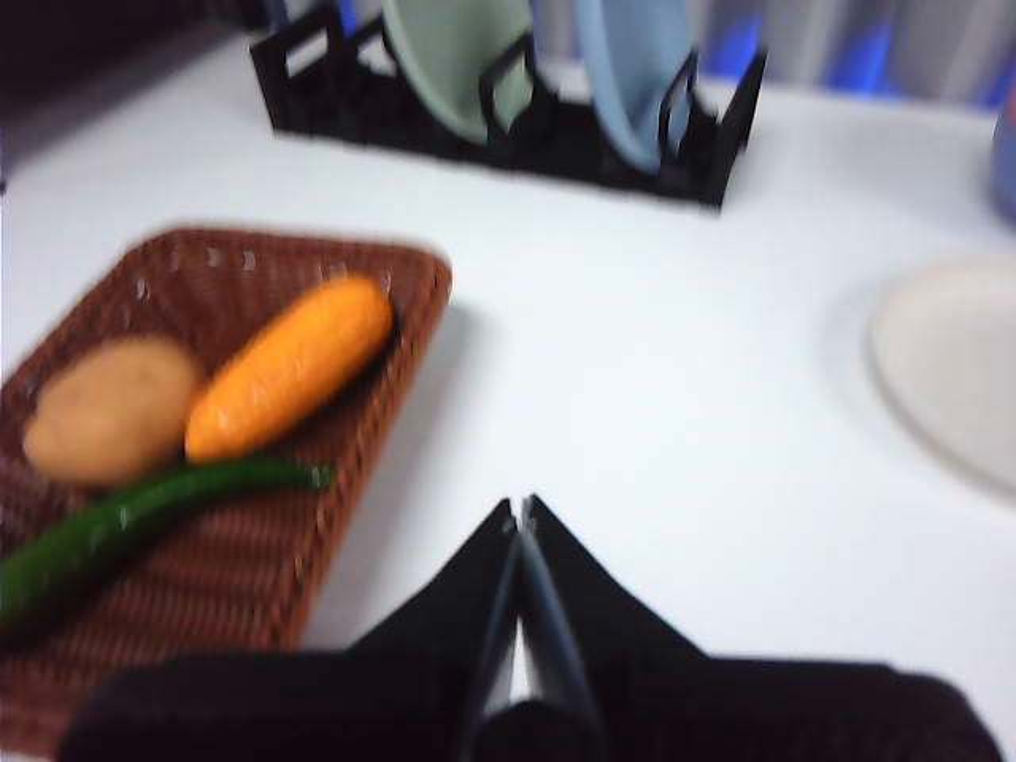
Prompt: Where along the depth axis is the cucumber at pixel [129, 526], counting from the camera?
[A] 11.9 inches
[B] 6.4 inches
Response: A

Prompt: Estimate the actual length of the corn at pixel [289, 365].
[A] 5.1 inches
[B] 0.8 inches
[C] 2.7 inches
[D] 1.5 inches
Response: A

Prompt: For this image, determine the depth of the corn at pixel [289, 365].
[A] 9.6 inches
[B] 19.0 inches
[C] 13.5 inches
Response: C

Prompt: Could you tell me the width of the corn at pixel [289, 365]?
[A] 0.9 inches
[B] 0.2 inches
[C] 1.8 inches
[D] 0.4 inches
Response: C

Prompt: Please compute the straight-line distance between the cucumber at pixel [129, 526] and the corn at pixel [289, 365].
[A] 1.8 inches
[B] 3.8 inches
[C] 7.9 inches
Response: B

